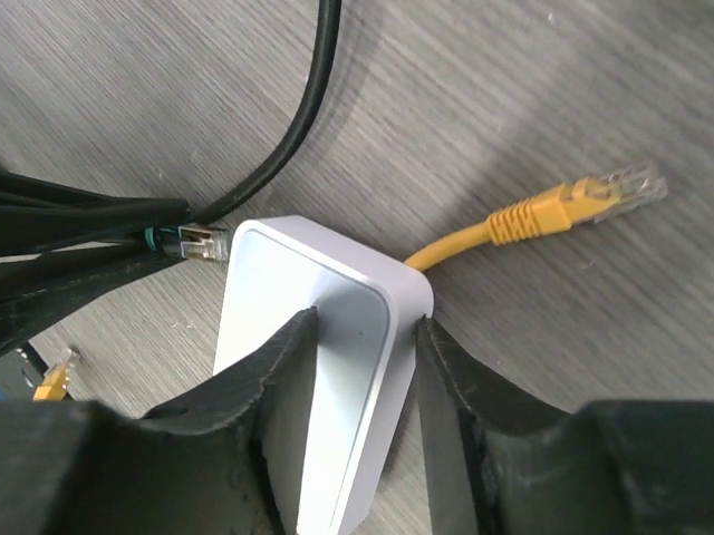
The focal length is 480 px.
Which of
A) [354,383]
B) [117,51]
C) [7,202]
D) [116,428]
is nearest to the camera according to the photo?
[116,428]

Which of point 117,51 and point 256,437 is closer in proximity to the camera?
point 256,437

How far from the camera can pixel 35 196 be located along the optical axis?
0.188 m

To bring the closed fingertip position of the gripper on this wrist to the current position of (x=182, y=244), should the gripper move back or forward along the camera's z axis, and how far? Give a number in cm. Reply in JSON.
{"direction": "forward", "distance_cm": 2.8}

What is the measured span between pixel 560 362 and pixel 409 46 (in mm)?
105

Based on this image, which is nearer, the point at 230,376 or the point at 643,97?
the point at 230,376

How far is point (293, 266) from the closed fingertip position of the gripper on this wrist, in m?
0.029

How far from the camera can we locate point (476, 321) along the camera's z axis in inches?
6.04

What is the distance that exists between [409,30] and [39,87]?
193 mm

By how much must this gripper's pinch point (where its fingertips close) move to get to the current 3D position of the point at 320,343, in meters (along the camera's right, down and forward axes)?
(-0.014, 0.006, 0.001)

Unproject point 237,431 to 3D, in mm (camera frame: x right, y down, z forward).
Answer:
(-15, 21, 61)

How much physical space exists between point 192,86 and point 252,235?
7.3 cm

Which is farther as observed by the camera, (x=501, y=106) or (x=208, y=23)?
(x=208, y=23)

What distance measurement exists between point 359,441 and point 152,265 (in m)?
0.102

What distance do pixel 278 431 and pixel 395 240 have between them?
0.295 ft

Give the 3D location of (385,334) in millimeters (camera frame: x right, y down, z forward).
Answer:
(8, 19, 138)

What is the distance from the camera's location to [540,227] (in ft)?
0.426

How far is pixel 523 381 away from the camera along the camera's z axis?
0.150 m

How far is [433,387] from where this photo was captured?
9.9 cm

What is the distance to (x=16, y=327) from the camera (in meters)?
0.153

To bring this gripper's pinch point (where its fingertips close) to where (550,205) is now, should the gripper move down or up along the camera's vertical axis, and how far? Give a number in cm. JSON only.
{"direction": "up", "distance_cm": 3.4}

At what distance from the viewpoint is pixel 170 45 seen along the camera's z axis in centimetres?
18.8

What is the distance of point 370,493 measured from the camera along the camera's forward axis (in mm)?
174

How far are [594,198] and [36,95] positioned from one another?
10.04 inches

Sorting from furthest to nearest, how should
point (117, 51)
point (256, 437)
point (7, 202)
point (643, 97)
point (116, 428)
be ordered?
point (117, 51), point (7, 202), point (643, 97), point (256, 437), point (116, 428)

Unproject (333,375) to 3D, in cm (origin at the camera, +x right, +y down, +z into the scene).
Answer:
(-0.7, 3.3, 15.0)

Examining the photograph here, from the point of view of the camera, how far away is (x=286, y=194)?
0.178 metres
